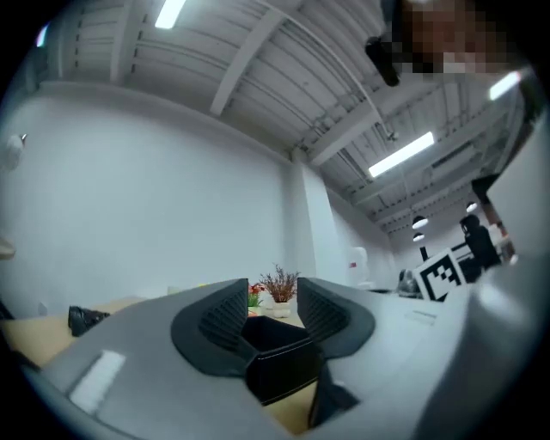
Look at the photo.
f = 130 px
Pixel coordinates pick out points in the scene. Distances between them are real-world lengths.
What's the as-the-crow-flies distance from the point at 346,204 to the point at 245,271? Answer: approx. 299.0 cm
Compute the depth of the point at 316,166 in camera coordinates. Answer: approx. 215.5 cm
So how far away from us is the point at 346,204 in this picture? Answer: approx. 303.6 cm
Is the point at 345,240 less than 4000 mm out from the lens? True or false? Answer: true
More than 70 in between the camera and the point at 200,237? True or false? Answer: false
